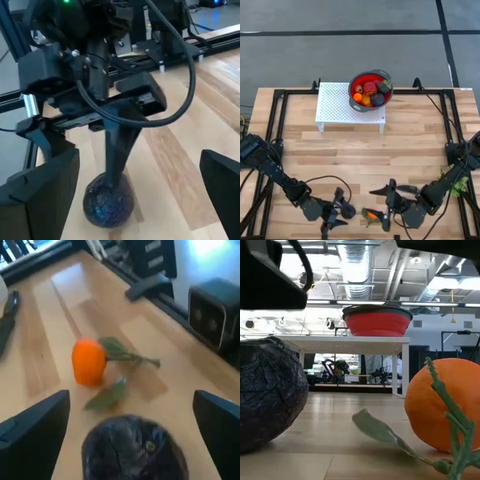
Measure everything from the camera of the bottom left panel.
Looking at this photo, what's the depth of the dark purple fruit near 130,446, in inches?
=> Its depth is about 4.4in.
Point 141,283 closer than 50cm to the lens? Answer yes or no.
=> Yes.
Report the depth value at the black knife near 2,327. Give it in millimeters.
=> I'd say 331mm.
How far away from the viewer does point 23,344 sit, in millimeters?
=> The camera is 304mm from point 23,344.
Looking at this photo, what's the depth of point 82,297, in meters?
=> Point 82,297 sits about 0.346m away.
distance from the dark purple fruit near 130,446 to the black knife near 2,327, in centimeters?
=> Around 30.4cm.
